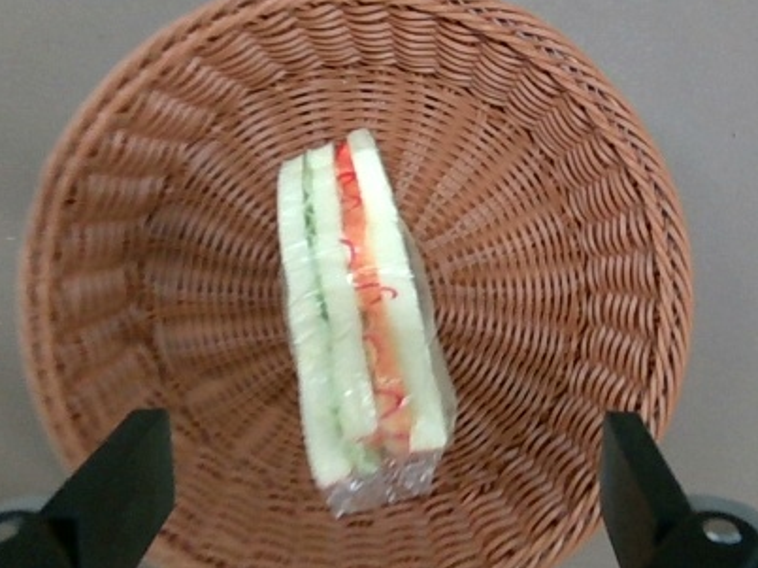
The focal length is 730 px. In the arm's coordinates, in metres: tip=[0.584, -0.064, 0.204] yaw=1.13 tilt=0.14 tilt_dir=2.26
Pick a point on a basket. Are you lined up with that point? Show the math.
Basket: pixel (536, 193)
Going straight down, the gripper lands at: (395, 321)
Offset right in the image ≈ 0.069 m
Offset up in the image ≈ 0.041 m
Image right, in the arm's axes = (cos(yaw), sin(yaw)) = (cos(1.13), sin(1.13)) = (0.427, 0.904)
Image up, in the arm's axes = (-sin(yaw), cos(yaw)) = (-0.904, 0.427)
Move = offset right × image right + offset up × image up = 0.069 × (0.427, 0.904) + 0.041 × (-0.904, 0.427) = (-0.008, 0.080) m
Goal = tip + move = (0.584, -0.064) + (-0.008, 0.080) = (0.576, 0.016) m
Distance to move = √((-0.008)² + 0.080²) = 0.080 m
Lined up (within 0.02 m)? 0.080 ≥ 0.02, so no
